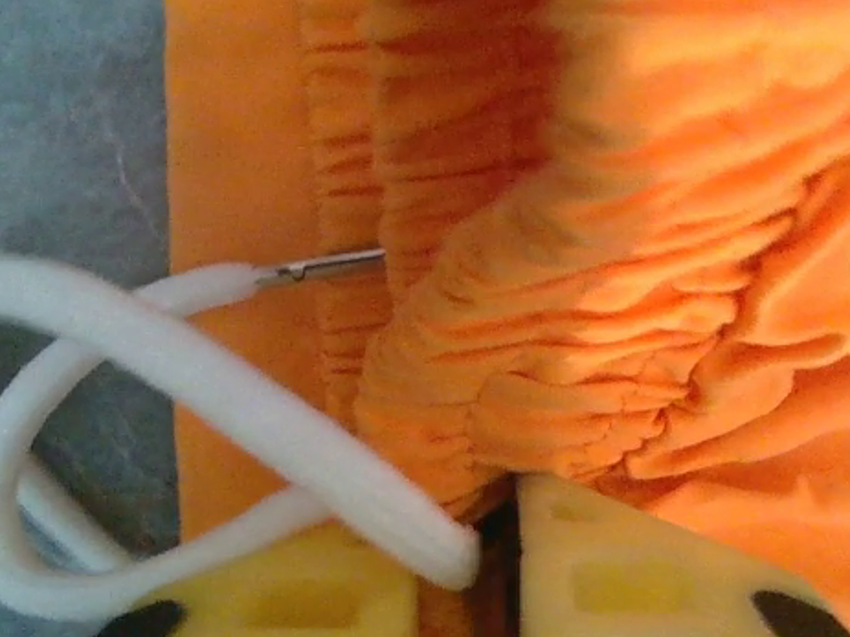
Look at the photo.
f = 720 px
- If you tore the picture into two strips with a vertical tear separating the white drawstring at <155, 357> from the gathered waistband at <485, 357>, which strip would the gathered waistband at <485, 357> be on, the right or left strip?
- Right
- If a pan meant to centre the white drawstring at <155, 357> went the right way but far too far, which edge of the view would the white drawstring at <155, 357> drift toward, left or right?
- Right
